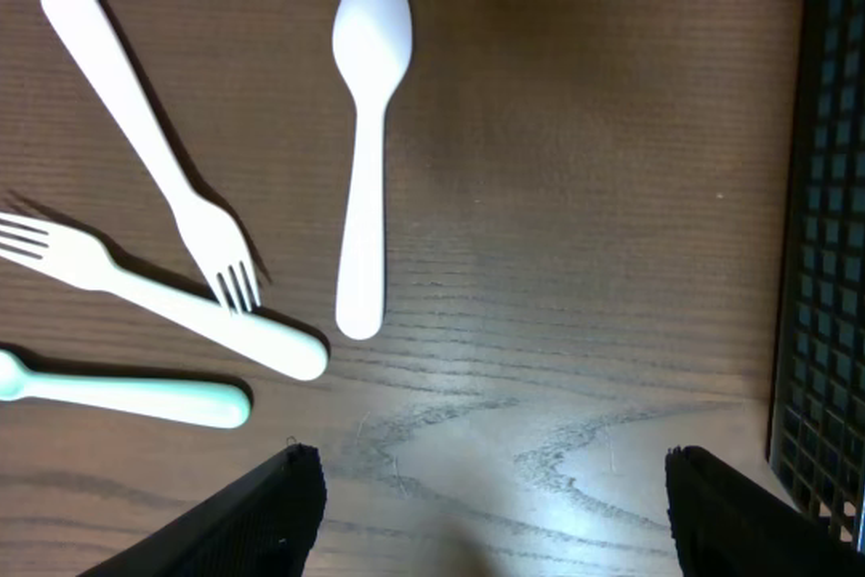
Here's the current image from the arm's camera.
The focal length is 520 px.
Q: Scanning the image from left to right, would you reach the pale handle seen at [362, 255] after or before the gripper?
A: before
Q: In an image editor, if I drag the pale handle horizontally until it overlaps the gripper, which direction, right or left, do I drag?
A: right
